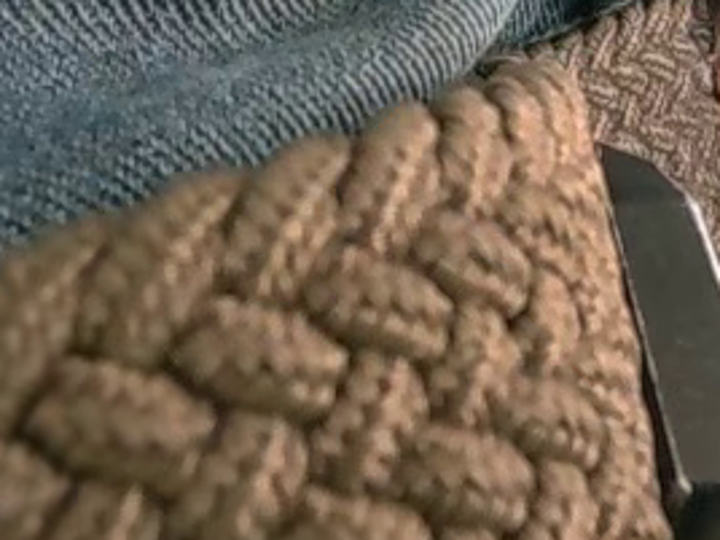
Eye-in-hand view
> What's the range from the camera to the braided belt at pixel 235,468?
2.1 inches
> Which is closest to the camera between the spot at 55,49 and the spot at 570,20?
the spot at 55,49
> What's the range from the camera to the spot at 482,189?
2.4 inches
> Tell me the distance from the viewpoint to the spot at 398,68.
3.1 inches
